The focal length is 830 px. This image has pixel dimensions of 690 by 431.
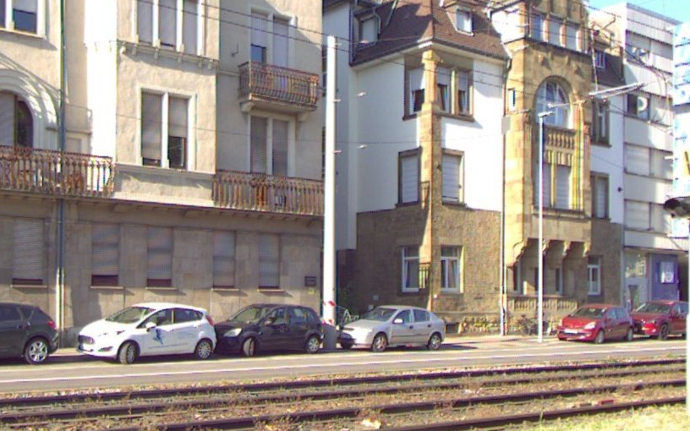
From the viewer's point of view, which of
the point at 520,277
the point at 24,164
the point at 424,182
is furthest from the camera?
the point at 520,277

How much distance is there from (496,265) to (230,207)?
14617 millimetres

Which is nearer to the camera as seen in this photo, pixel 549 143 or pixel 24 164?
pixel 24 164

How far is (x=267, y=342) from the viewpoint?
83.6ft

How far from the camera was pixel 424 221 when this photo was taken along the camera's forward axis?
117ft

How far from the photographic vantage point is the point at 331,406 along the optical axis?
1067 cm

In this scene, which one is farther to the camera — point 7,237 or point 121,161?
point 121,161

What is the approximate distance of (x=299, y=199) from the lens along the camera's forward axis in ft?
102

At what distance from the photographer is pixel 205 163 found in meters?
27.3

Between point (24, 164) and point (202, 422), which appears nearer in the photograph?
point (202, 422)

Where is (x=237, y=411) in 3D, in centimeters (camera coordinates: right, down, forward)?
(-128, 223, 967)

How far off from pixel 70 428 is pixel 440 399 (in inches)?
219

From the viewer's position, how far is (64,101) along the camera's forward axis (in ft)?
81.3

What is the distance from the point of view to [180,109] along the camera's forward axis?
27072mm

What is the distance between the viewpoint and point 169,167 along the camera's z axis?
2643 cm

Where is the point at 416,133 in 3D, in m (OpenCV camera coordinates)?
(2.84, -3.24, 36.46)

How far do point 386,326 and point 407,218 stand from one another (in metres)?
9.62

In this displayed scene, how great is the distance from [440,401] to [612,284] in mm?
35252

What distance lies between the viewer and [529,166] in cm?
3934

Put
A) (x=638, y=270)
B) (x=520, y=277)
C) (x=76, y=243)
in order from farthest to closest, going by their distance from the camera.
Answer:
(x=638, y=270) > (x=520, y=277) > (x=76, y=243)

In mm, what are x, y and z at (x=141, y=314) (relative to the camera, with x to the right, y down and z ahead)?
(-5235, 2439, 20870)

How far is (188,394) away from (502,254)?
90.7 ft

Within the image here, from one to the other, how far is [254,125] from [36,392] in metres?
19.8
